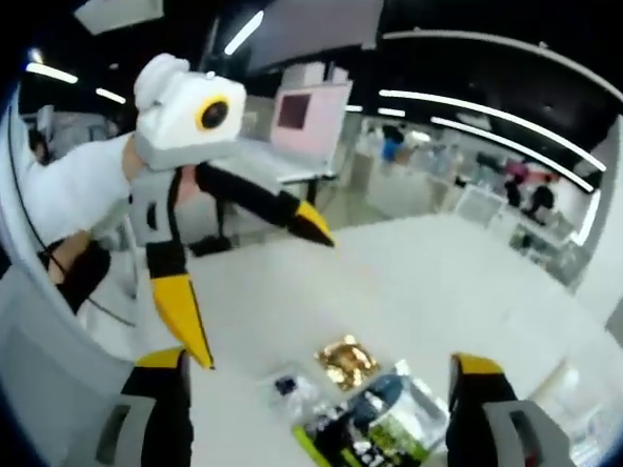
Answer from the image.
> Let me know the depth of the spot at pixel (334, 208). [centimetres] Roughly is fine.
285cm
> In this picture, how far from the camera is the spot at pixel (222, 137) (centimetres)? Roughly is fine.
14cm
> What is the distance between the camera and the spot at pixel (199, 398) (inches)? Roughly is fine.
6in
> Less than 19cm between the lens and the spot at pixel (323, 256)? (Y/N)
N
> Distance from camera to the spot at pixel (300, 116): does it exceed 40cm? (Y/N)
Y
